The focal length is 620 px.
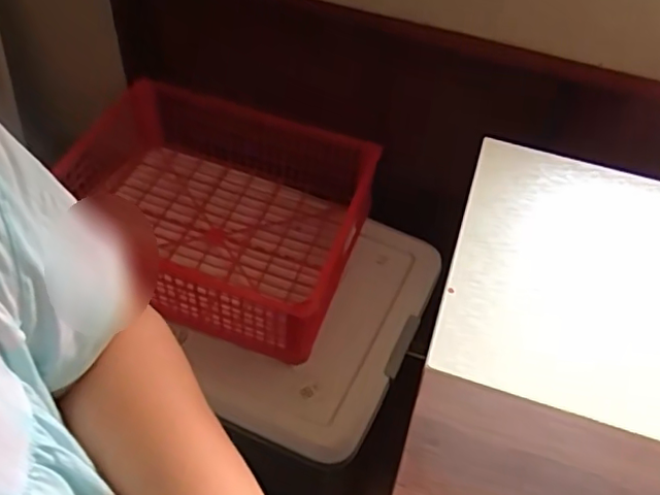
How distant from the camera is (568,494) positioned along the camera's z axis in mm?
394

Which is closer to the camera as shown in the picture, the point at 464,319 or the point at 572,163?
the point at 464,319

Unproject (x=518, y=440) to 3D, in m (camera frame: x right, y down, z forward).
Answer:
(0.126, 0.130, 0.416)

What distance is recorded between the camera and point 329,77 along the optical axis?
93.1 cm

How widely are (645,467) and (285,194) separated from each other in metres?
0.78

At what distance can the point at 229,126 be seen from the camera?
1.02 meters

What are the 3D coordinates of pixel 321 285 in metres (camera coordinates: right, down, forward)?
(-0.013, 0.056, 0.929)

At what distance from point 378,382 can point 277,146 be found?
0.41 m

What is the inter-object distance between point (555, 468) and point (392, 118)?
0.66 metres

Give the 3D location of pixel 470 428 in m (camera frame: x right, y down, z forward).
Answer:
(0.095, 0.122, 0.419)

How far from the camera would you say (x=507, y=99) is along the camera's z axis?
2.694 feet

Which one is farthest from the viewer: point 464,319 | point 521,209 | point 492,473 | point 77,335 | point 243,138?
point 243,138

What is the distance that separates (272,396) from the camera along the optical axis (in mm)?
890

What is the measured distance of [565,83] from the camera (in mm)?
794

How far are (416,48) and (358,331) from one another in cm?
42.5

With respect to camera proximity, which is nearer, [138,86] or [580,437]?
[580,437]

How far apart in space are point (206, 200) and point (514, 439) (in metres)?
0.78

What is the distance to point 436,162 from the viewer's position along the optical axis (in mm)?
988

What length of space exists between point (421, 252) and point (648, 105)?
15.83 inches

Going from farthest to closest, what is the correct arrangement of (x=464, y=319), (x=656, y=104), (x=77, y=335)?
(x=656, y=104)
(x=464, y=319)
(x=77, y=335)

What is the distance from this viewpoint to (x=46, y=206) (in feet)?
1.01

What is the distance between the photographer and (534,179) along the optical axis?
0.59 meters

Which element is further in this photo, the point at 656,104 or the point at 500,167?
the point at 656,104
